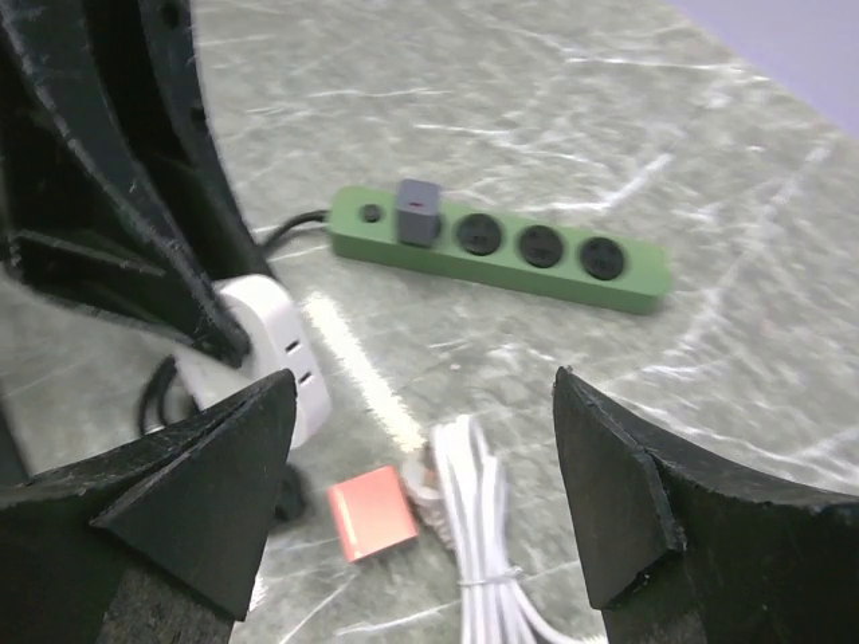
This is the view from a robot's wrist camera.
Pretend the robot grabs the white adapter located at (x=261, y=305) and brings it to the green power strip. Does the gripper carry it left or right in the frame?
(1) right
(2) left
(1) right
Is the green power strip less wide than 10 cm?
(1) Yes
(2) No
(1) Yes
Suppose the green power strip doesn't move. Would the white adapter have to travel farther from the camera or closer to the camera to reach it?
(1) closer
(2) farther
(2) farther
